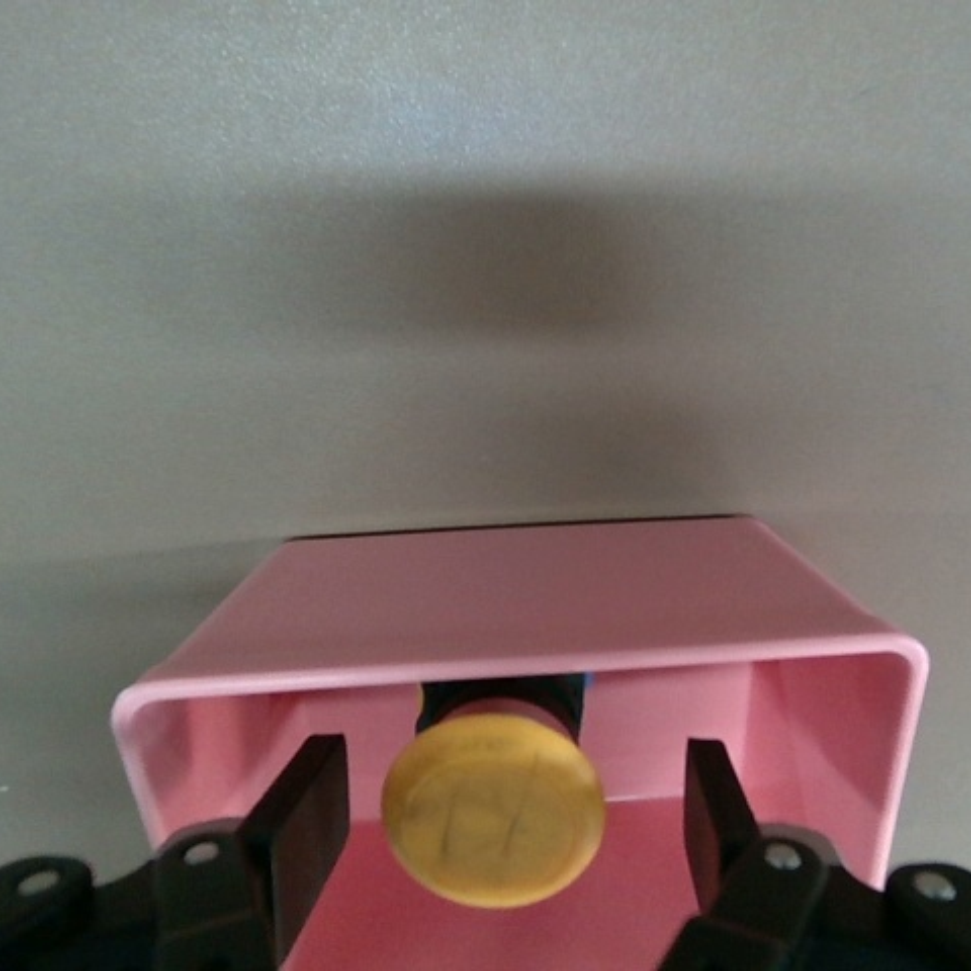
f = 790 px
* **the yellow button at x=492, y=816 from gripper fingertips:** 0.03m
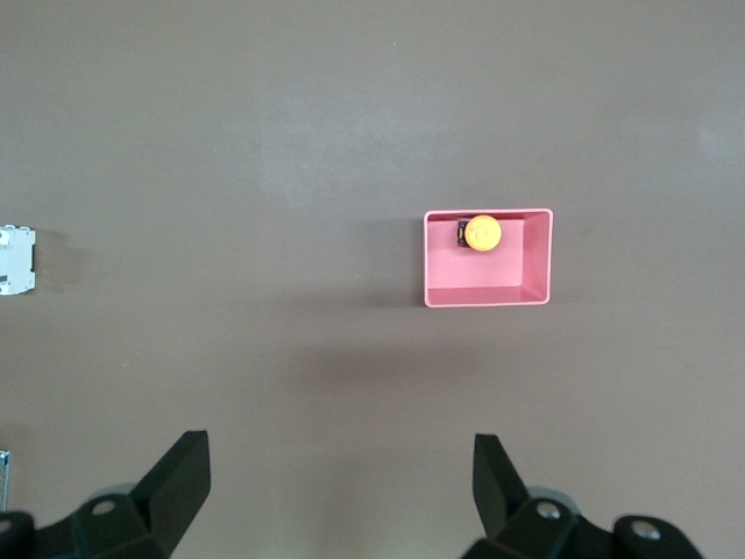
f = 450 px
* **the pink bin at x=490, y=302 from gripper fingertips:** 0.39m
